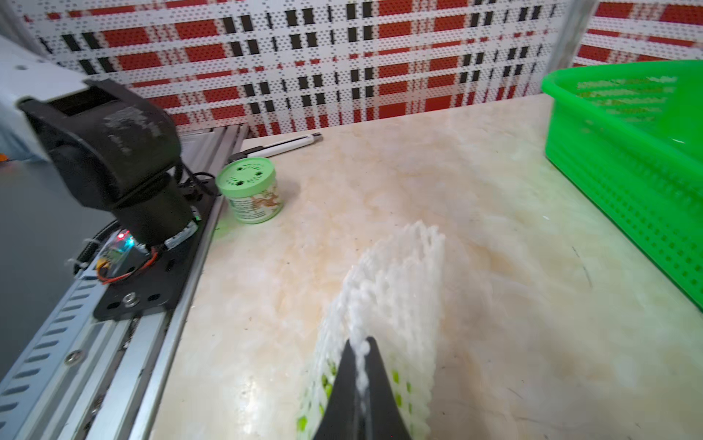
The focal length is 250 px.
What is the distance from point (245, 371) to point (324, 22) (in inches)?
20.68

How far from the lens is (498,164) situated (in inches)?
14.41

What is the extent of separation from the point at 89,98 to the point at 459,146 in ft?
1.467

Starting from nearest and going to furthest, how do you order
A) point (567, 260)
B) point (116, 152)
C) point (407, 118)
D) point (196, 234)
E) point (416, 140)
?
1. point (116, 152)
2. point (567, 260)
3. point (196, 234)
4. point (416, 140)
5. point (407, 118)

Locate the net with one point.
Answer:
(400, 290)

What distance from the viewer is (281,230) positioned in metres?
0.298

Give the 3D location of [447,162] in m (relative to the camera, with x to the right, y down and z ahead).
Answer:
(0.143, -0.076, 0.378)

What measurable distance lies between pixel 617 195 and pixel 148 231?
1.579 feet

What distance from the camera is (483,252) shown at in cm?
25.5

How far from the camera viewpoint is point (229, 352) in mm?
202

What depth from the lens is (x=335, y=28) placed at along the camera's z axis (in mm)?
468

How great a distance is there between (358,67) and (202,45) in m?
0.294

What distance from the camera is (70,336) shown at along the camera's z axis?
21.8cm

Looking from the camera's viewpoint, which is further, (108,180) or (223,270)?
(223,270)

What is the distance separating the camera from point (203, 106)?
50.9 cm

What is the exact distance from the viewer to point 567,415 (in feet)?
0.524

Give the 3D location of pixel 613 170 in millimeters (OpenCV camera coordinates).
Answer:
(262, -43, 248)
